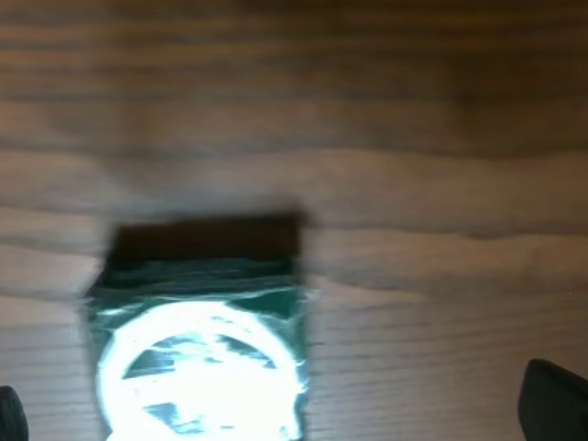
Report the depth difference of the spot at pixel x=516, y=440 with respect to the round white label near x=201, y=368. Answer in centimetres.
Answer: 5.2 centimeters.
Under 8 centimeters from the camera, the spot at pixel x=552, y=50? True or false?
Answer: False.
From this vantage point, how far off is the spot at pixel x=227, y=113 (centimetres)?
Answer: 14.2 centimeters.
From where this photo was taken, how far away is the spot at pixel x=80, y=119 (centimetres)?
Answer: 13.7 centimeters.
Estimate the camera's range to the spot at pixel x=62, y=215. Answer in centimetres.
Answer: 14.4 centimeters.
Estimate the camera's range to the spot at pixel x=438, y=239. Answer in centimetres.
Answer: 16.0 centimeters.
Give me the range from the camera to the spot at pixel x=399, y=20. Answer in centimetres.
Answer: 14.0 centimeters.
